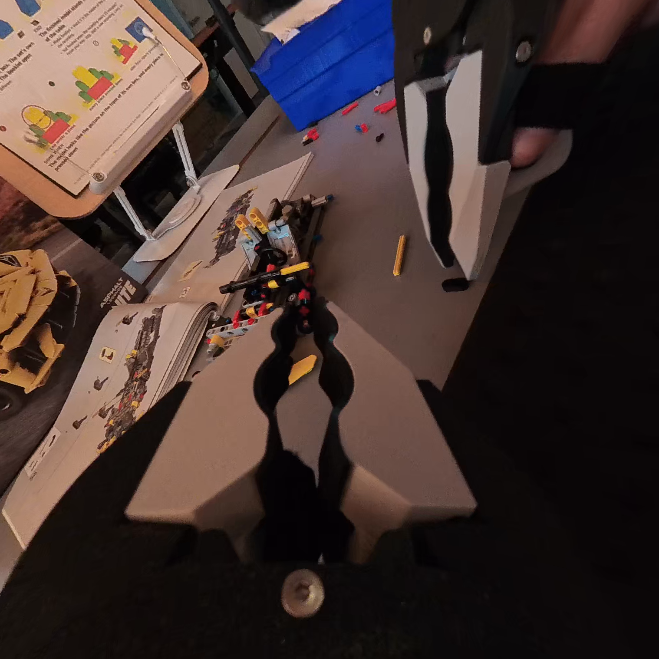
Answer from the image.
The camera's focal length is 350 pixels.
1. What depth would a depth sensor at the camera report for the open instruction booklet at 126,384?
around 35.3 centimetres
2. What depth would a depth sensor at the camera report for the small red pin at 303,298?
around 14.5 centimetres
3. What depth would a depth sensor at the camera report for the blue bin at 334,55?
around 47.3 centimetres
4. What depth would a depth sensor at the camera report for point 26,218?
around 39.2 centimetres
